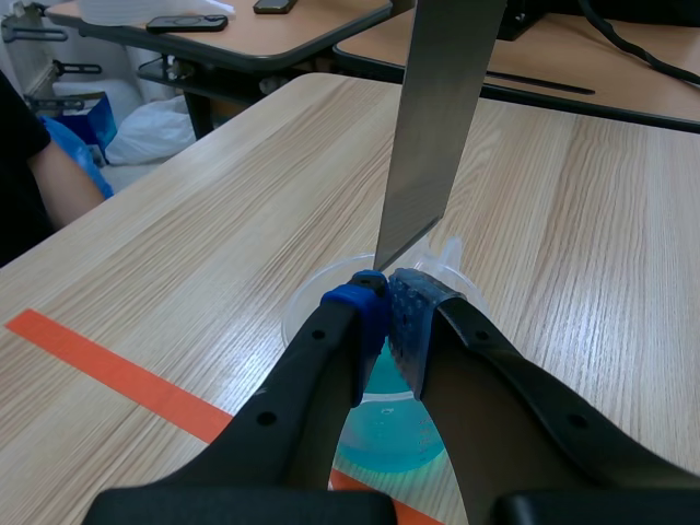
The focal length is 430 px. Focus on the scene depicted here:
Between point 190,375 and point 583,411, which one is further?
point 190,375

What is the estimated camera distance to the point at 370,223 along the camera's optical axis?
0.392 meters

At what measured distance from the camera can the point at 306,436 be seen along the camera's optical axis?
67 millimetres

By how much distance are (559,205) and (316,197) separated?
0.232 m

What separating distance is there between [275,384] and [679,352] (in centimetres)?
31.4

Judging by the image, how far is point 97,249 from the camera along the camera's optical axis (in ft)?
1.234

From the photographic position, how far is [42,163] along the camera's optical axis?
1.788 ft

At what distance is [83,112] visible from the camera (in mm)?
1681

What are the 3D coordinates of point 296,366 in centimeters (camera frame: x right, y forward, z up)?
(-1.0, 7.9, -1.8)

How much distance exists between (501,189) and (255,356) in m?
0.288

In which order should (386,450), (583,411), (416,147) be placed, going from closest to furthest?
(583,411), (416,147), (386,450)

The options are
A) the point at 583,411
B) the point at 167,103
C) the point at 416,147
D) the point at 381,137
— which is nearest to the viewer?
the point at 583,411

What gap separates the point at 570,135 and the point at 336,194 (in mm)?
298

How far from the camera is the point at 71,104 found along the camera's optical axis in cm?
173.1

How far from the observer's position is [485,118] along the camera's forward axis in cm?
53.9

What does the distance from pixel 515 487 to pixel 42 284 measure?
0.393 metres

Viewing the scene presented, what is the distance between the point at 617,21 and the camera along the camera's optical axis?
0.834 m

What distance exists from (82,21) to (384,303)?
1087 mm

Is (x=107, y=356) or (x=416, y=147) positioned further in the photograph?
(x=107, y=356)

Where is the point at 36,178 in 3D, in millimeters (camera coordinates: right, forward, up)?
(-400, 538, 118)

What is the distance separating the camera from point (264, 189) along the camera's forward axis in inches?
17.18

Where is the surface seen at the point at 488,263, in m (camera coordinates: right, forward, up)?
(0.110, 0.350, 0.007)

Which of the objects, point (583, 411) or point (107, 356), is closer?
point (583, 411)
